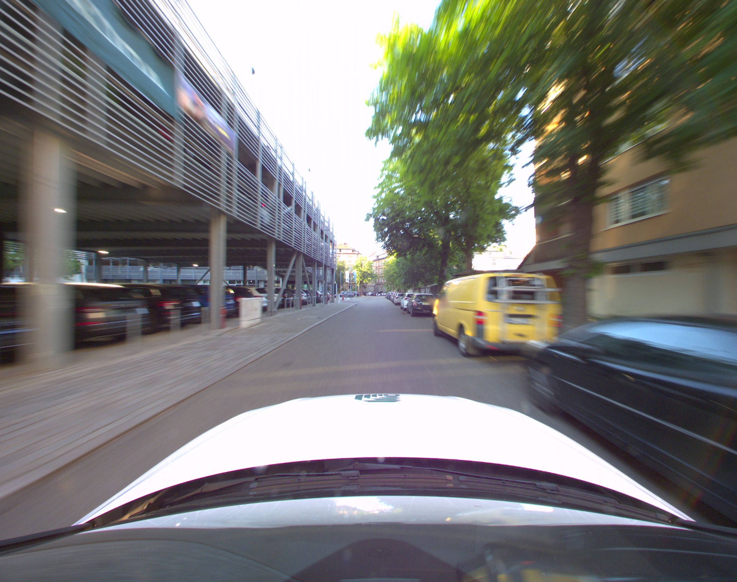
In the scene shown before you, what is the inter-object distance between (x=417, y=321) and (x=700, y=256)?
9707mm

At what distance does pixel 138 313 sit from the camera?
7760 mm

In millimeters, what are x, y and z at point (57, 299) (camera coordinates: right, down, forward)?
(-5769, 175, 5029)

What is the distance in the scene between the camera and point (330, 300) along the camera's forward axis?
37.0 metres

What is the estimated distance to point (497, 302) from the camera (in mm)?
5831

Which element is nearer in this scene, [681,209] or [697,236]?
[697,236]

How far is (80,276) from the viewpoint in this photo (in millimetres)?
44586

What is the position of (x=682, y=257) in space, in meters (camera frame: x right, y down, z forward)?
(9.65, -0.98, 8.62)

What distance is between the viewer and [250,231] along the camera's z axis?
1553 centimetres

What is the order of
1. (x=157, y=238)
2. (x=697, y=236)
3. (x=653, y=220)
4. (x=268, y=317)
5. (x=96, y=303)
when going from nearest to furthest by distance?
(x=96, y=303), (x=697, y=236), (x=653, y=220), (x=268, y=317), (x=157, y=238)

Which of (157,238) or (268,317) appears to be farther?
(157,238)

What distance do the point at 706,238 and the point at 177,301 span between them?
15.8 metres

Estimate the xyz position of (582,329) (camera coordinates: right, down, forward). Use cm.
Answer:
(228, 43, 301)

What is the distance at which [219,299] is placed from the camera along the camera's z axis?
10.1 m

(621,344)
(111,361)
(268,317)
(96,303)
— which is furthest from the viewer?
(268,317)

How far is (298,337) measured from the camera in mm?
9439

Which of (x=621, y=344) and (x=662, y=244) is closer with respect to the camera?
(x=621, y=344)

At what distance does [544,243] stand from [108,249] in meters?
34.9

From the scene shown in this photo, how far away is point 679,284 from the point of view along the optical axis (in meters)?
8.71

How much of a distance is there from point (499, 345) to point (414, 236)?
728 inches

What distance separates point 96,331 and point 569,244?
502 inches

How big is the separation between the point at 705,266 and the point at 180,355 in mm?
14459

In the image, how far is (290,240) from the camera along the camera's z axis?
20.5 metres
